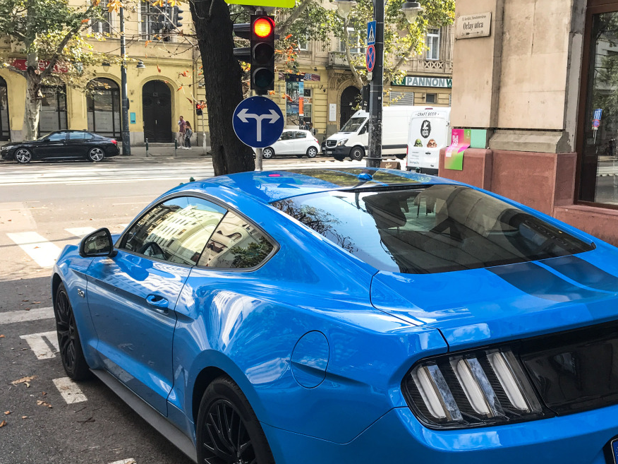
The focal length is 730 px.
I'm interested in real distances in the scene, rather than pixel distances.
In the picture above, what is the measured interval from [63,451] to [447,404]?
2.70 metres

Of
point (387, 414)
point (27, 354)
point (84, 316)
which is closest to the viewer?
point (387, 414)

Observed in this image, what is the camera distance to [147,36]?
40.3 m

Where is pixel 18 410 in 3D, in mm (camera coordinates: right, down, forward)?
(-1821, 1126, 4670)

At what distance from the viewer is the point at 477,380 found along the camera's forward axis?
2116 mm

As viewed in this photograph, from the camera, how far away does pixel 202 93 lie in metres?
43.6

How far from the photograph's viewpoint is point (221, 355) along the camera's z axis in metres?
2.78

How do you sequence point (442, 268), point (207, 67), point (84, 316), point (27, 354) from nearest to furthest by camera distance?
point (442, 268) < point (84, 316) < point (27, 354) < point (207, 67)

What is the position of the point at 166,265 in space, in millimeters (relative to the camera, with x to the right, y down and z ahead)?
(-695, 168, 3628)

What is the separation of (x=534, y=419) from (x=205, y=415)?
139cm

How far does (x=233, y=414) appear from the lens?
2757 millimetres

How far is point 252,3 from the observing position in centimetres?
810

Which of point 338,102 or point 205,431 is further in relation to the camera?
point 338,102

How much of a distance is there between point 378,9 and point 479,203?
11646mm

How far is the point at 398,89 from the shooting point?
4913cm

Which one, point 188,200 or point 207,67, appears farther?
point 207,67

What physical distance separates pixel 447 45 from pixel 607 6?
42195mm

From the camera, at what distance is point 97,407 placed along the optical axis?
15.3 feet

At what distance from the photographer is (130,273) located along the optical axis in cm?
394

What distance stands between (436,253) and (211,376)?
3.39 ft

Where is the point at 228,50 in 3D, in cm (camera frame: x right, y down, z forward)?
(-97, -220, 905)

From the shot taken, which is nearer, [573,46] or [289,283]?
[289,283]

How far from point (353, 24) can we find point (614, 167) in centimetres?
3403
